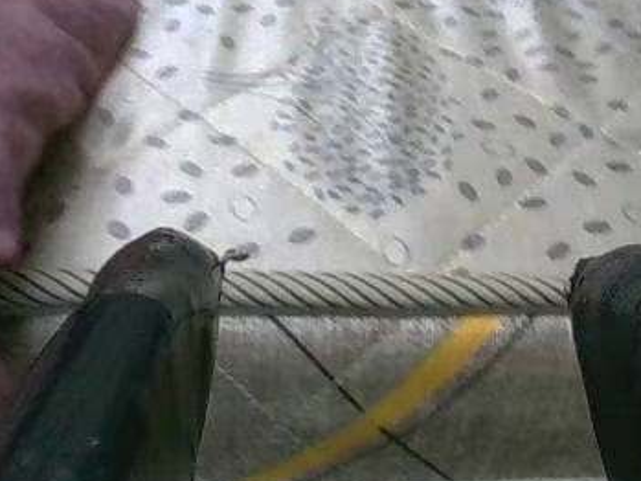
<question>Taking depth into account, what's the distance between point [254, 116] and point [107, 81], in cm? Reply in plain English.</question>
<answer>It's about 5.3 cm.</answer>
<question>Depth order question: does point [107, 81] come after point [127, 358] going away from the camera? (yes/no)</question>
<answer>yes</answer>
<question>What's the camera's distance to point [469, 26], in cm? Reply in plain English.</question>
<answer>30.4 cm or so.</answer>
<question>Work out how far point [309, 346] is from the camera's viewpoint. Use cm. Reply in plain English.</question>
<answer>About 21.1 cm.</answer>
<question>Point [550, 158] — depth, in cm? Reply in plain English.</question>
<answer>I'd say 25.8 cm.</answer>
<question>Depth estimate for point [289, 32], please. Use cm. Reply in plain English.</question>
<answer>That's 28.9 cm.</answer>
